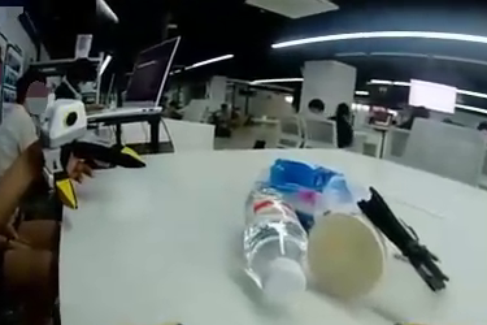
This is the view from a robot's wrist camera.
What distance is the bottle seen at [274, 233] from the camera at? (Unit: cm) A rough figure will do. about 23cm
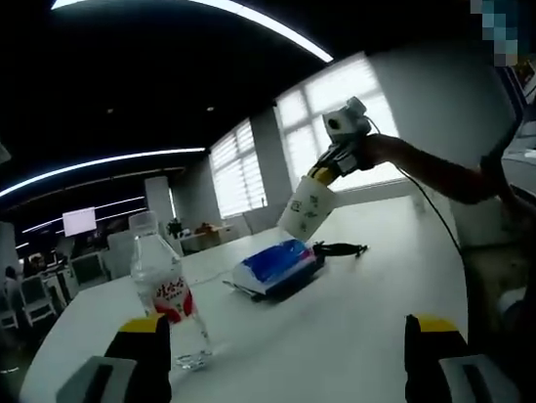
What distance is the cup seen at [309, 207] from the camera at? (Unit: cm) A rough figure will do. about 29cm
